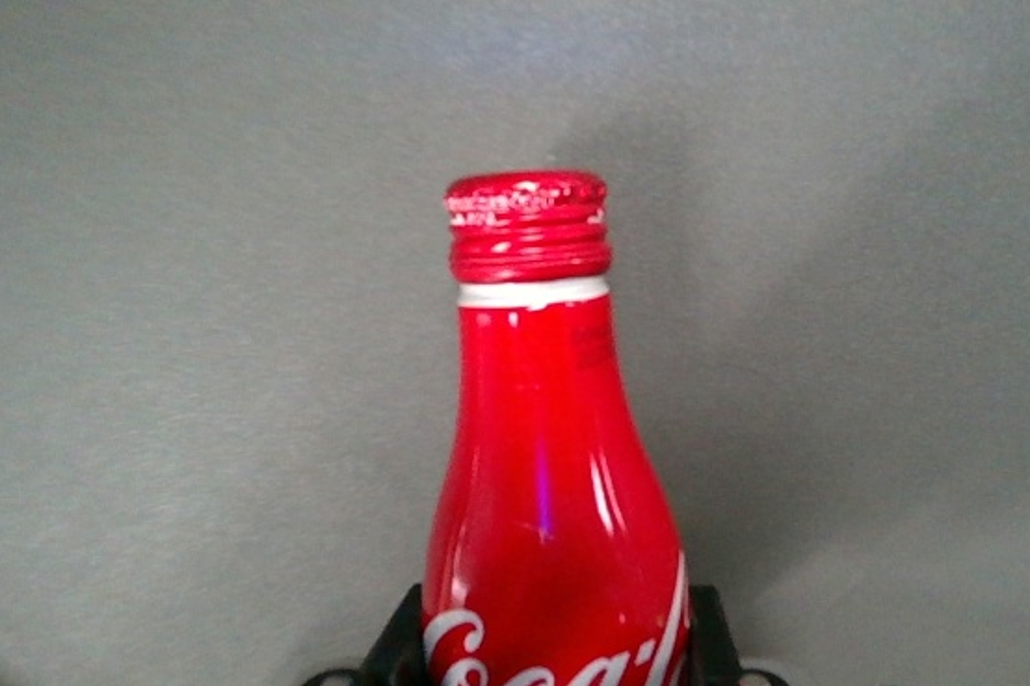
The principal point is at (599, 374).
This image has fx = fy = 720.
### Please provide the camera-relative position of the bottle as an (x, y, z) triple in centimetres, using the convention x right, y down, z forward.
(-0.7, 3.8, 11.2)

